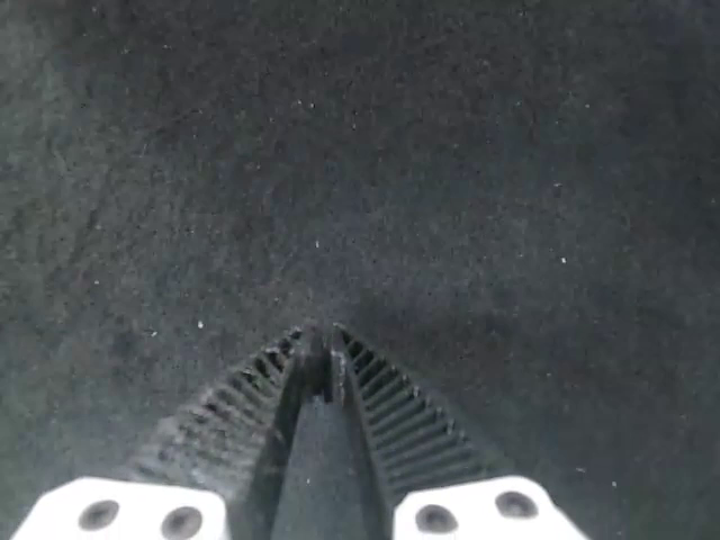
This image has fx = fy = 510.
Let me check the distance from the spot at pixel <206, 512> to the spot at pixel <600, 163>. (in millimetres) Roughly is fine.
129mm
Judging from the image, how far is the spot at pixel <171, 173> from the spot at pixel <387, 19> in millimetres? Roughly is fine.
75mm
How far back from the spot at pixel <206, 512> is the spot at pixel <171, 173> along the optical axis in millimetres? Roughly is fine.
71mm
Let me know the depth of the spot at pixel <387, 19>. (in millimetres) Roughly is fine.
145mm
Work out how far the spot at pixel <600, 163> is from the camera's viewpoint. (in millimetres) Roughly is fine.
141mm
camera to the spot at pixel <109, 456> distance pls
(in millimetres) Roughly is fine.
137mm
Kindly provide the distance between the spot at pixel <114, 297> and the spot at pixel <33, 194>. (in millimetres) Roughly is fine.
38mm
